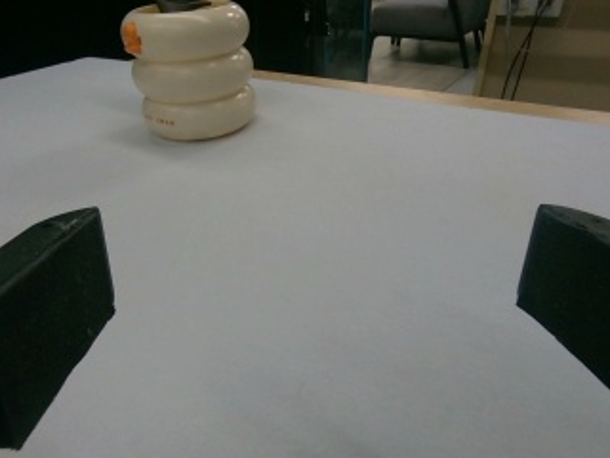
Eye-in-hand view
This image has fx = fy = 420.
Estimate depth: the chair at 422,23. approx. 117.0 in
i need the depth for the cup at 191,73 approx. 12.4 in
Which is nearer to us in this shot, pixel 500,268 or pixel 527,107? pixel 500,268
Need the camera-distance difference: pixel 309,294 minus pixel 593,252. approx. 4.8 in
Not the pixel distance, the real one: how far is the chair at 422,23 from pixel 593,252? approx. 131.3 in
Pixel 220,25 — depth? approx. 12.1 in
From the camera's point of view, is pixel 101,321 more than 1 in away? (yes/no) yes
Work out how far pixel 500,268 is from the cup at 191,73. approx. 10.0 in
